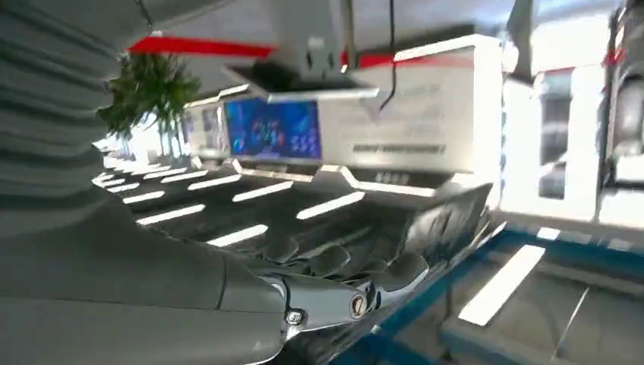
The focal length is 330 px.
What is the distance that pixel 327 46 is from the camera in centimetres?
111.8

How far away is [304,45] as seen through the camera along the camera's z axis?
1074 millimetres
